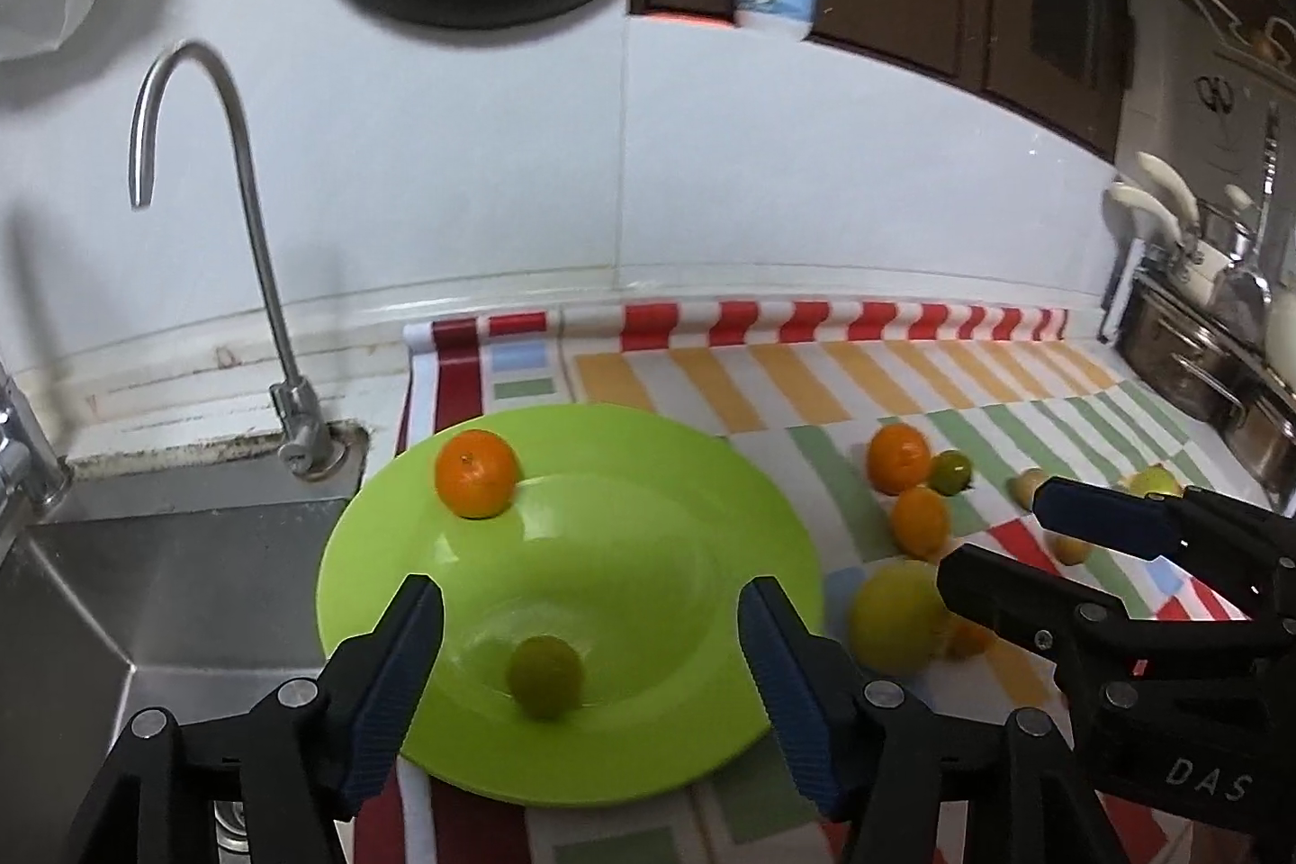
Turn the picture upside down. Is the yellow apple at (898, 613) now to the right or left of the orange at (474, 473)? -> left
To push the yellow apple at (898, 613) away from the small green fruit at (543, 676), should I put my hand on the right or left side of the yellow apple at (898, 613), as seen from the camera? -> left
